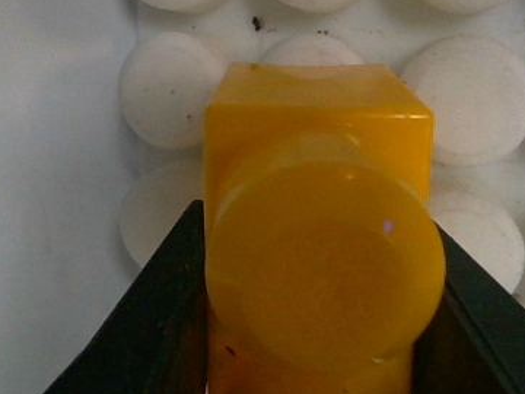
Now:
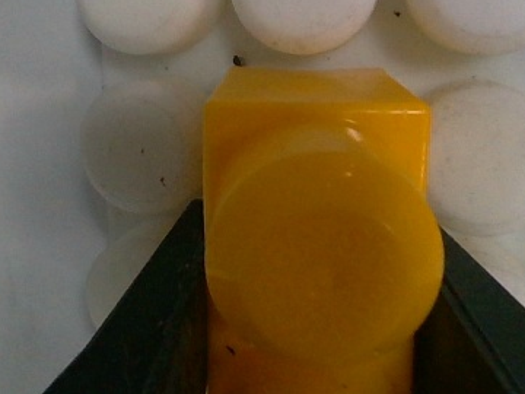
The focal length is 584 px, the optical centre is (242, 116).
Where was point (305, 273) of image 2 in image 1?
moved
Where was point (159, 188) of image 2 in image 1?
[187, 126]
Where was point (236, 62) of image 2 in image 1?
[255, 22]
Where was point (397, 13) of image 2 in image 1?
out of view
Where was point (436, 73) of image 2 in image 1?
[428, 30]
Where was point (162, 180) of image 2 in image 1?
[190, 119]
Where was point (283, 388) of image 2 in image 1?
moved
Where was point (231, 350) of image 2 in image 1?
on the gripper
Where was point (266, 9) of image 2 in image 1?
out of view
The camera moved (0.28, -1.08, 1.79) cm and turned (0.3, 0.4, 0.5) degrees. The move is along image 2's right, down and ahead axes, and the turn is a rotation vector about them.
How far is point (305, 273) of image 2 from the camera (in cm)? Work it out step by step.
Match in image 1: it moved, so can't triangulate
Depth by eye ≈ 6.6 cm
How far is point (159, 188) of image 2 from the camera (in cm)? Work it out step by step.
Match in image 1: (187, 126)
Lens distortion: small
With the camera's turn undone = (187, 126) rotated by (-0.3, -0.4, -0.5) degrees = (183, 130)
Disparity in y = 130 - 188 = -58 px
Pixels from centre = 130 - 116 = 14 px
Depth = (focal length × move down - pixels from centre × move ahead) / disparity = (584 × (-1.08) - 14 × 1.79) / (-58) = (-630.72 - 25.06) / (-58) = -655.78 / (-58) = 11.3 cm
